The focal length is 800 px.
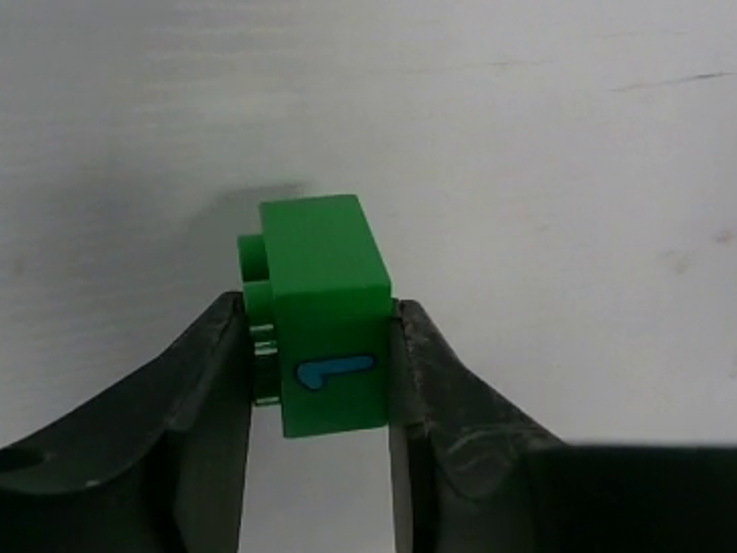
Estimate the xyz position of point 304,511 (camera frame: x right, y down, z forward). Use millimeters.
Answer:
(-18, 65, 224)

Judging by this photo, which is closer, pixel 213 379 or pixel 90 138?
pixel 213 379

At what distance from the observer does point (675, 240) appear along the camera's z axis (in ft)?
0.750

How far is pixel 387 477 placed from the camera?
0.754ft

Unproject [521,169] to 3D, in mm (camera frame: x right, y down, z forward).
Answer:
(38, -27, 198)

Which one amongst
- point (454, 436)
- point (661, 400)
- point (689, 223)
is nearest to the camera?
point (454, 436)

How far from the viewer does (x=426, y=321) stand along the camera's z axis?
13.0cm

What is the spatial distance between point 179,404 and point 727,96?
18.0cm

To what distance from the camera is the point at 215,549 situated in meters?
0.104

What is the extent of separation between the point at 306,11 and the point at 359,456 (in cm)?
12.1

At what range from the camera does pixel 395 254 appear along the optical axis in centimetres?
19.6

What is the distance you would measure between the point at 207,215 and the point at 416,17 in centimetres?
6.3

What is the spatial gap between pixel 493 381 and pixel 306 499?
6.1 cm

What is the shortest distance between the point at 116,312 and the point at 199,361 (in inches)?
2.99

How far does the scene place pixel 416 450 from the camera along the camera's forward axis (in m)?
0.081

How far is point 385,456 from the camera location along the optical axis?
22.6 centimetres

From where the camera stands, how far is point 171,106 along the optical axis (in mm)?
159

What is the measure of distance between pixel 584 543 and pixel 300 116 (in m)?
0.146

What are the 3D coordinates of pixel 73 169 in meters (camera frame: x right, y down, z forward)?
(-0.059, -0.022, 0.158)

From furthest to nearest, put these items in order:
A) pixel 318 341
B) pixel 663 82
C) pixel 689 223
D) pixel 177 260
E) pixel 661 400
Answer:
1. pixel 661 400
2. pixel 689 223
3. pixel 663 82
4. pixel 177 260
5. pixel 318 341

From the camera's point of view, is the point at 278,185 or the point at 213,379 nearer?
the point at 213,379

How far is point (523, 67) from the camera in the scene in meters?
0.185

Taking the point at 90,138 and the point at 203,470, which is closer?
the point at 203,470
